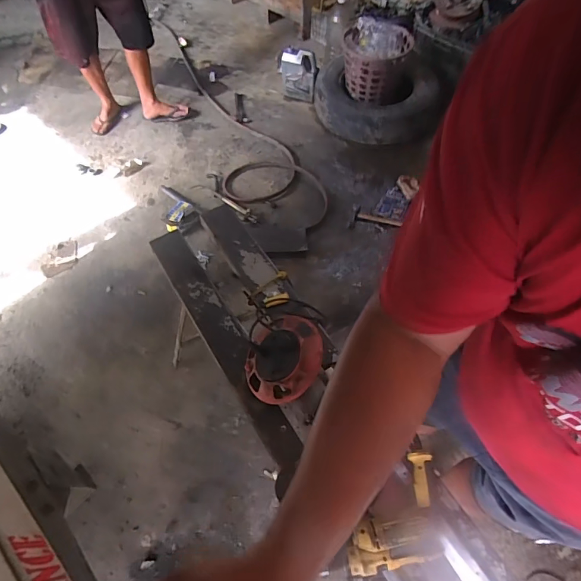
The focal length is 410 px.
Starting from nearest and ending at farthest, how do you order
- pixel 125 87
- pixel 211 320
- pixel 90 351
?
pixel 211 320, pixel 90 351, pixel 125 87

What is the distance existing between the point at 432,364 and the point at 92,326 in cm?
145.6

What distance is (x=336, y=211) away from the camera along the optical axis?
191.1cm

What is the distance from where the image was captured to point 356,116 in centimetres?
206.6

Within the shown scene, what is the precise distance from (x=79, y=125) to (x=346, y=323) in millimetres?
1750

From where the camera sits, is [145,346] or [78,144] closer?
[145,346]

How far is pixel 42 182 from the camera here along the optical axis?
6.242ft

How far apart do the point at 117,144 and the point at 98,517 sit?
5.513 feet

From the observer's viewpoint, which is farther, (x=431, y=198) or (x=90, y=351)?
(x=90, y=351)

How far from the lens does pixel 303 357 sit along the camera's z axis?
2.918 feet

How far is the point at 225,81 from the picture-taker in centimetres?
236.5

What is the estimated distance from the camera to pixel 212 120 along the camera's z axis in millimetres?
2187

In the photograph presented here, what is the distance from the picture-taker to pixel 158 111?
211.4 cm

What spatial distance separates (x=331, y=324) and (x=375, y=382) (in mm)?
1148

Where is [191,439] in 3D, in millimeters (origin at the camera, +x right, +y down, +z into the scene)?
(-328, 496, 1346)

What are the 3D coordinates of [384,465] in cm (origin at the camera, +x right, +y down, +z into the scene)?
(8.3, 15.6, 36.1)

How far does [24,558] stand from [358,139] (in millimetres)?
2128

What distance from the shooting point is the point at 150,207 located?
6.159 ft

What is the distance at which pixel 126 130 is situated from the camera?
210.7 cm

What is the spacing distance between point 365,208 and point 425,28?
1.298m

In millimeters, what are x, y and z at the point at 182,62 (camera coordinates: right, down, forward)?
(-637, -1338, 2383)

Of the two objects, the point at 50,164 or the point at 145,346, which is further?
the point at 50,164

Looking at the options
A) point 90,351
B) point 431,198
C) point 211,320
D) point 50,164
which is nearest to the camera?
point 431,198
